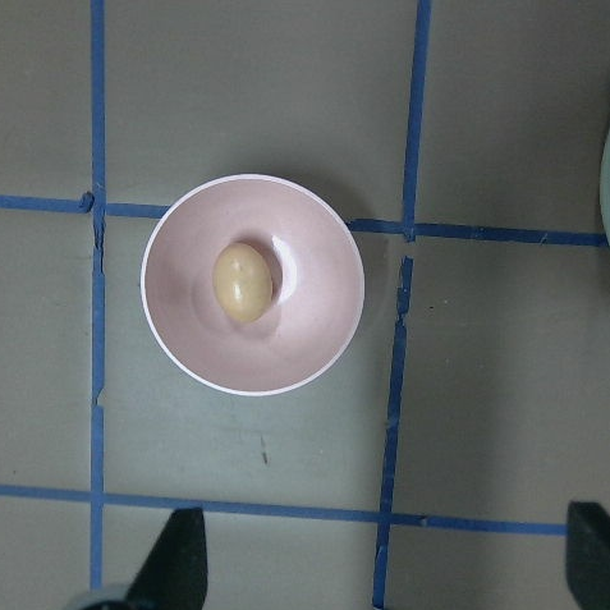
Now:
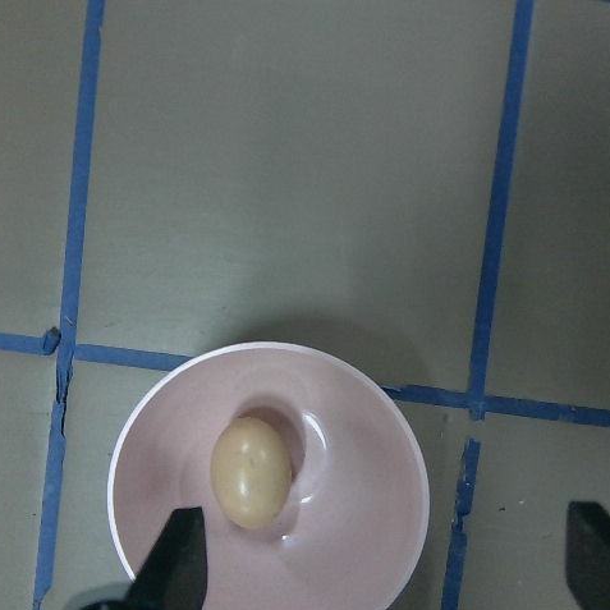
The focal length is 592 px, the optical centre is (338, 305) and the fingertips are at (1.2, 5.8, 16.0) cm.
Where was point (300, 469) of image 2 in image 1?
[280, 285]
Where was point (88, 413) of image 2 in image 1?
[120, 255]
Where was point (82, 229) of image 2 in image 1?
[102, 114]
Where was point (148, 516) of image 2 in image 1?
[171, 313]
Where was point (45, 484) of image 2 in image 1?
[92, 310]
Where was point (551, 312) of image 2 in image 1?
[461, 156]
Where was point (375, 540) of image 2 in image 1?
[332, 323]
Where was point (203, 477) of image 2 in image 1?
[209, 293]
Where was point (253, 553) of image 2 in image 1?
[249, 344]
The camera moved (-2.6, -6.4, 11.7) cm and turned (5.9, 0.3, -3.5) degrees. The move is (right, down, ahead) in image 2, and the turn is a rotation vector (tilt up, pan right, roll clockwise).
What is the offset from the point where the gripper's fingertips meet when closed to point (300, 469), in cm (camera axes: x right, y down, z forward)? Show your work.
Same point in image 1: (280, 285)
Lens distortion: small
With the camera's turn undone = (280, 285) rotated by (-5.9, -0.3, 3.5) degrees = (276, 342)
Parallax in y = 342 - 469 = -127 px
Pixels from centre = 342 - 305 = 37 px
Depth = (focal length * move down - pixels from centre * move ahead) / parallax = (592 * (-6.4) - 37 * 11.7) / (-127) = (-3788.8 - 432.9) / (-127) = -4221.7 / (-127) = 33.2 cm
Right of the camera = (x - centre x) * depth / focal length = (300 - 338) * 33.2 / 592 = -2.1 cm
Down from the camera = (y - centre y) * depth / focal length = (469 - 305) * 33.2 / 592 = 9.2 cm
Offset = (right, down, depth) - fingertips = (-2.1, 9.2, 33.2) - (1.2, 5.8, 16.0) = (-3.3, 3.4, 17.2) cm
Between the fingers? no
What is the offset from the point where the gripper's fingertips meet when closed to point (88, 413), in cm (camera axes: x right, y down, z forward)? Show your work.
Same point in image 1: (120, 255)
Lens distortion: small
With the camera's turn undone = (120, 255) rotated by (-5.9, -0.3, 3.5) degrees = (119, 303)
Parallax in y = 303 - 413 = -110 px
Pixels from centre = 303 - 305 = -2 px
Depth = (focal length * move down - pixels from centre * move ahead) / parallax = (592 * (-6.4) - (-2) * 11.7) / (-110) = (-3788.8 - (-23.4)) / (-110) = -3765.4 / (-110) = 34.2 cm
Right of the camera = (x - centre x) * depth / focal length = (88 - 338) * 34.2 / 592 = -14.4 cm
Down from the camera = (y - centre y) * depth / focal length = (413 - 305) * 34.2 / 592 = 6.2 cm
Offset = (right, down, depth) - fingertips = (-14.4, 6.2, 34.2) - (1.2, 5.8, 16.0) = (-15.6, 0.4, 18.2) cm
Between the fingers? no
